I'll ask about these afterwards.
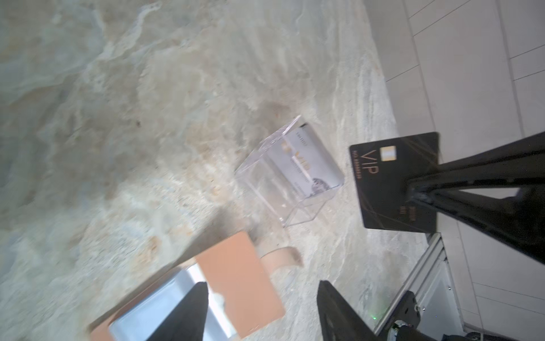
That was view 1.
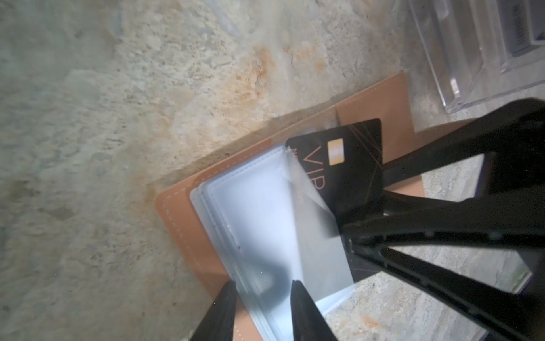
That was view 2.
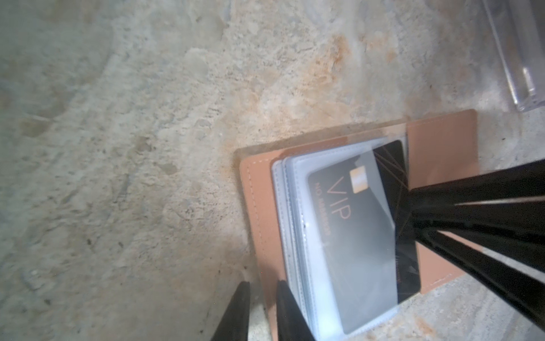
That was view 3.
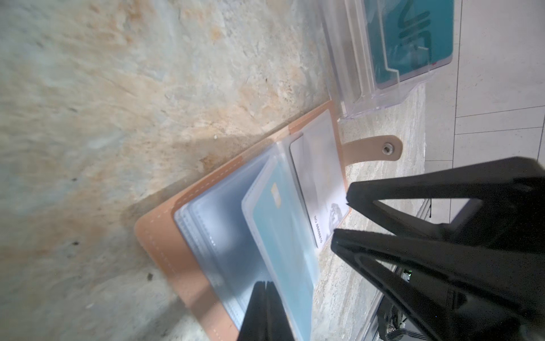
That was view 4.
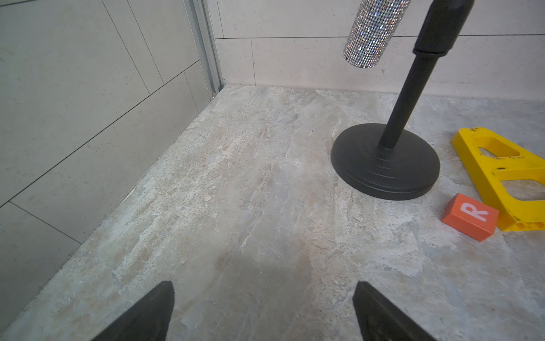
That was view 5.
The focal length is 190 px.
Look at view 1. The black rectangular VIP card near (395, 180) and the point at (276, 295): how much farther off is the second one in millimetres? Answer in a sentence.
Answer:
Subtracting the depth of the black rectangular VIP card near (395, 180) from that of the point at (276, 295) gives 66 mm.
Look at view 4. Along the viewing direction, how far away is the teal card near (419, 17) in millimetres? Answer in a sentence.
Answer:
In camera coordinates, the teal card near (419, 17) has a depth of 141 mm.
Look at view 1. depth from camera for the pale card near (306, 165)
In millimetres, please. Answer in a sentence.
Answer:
From where the picture was taken, the pale card near (306, 165) is about 248 mm away.
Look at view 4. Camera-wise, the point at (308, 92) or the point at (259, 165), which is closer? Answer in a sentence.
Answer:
Comparing how far the point at (308, 92) and the point at (259, 165) are from the camera, the nearer is the point at (259, 165).
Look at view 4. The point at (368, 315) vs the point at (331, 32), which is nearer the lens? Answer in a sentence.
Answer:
In the comparison between the point at (368, 315) and the point at (331, 32), the closer to the camera is the point at (331, 32).
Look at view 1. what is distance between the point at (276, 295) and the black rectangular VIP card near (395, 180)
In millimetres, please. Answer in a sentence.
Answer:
In the real scene, the point at (276, 295) and the black rectangular VIP card near (395, 180) are separated by 171 mm, point to point.
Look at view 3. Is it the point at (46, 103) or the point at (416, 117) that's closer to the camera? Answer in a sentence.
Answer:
Between the point at (46, 103) and the point at (416, 117), the one that comes first in depth is the point at (46, 103).
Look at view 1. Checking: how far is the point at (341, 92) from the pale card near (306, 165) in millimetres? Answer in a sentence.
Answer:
The real-world distance between the point at (341, 92) and the pale card near (306, 165) is approximately 195 mm.
